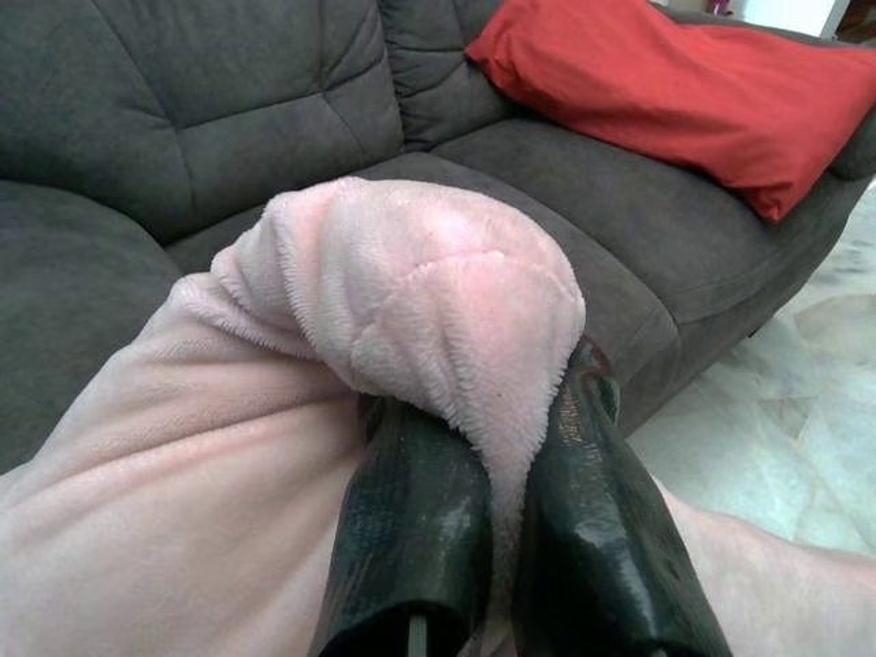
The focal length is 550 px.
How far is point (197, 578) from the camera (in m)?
0.09
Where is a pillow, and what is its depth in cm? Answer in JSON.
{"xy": [753, 108], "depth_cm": 83.4}
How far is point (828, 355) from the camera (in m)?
1.22
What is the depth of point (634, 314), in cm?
67.9
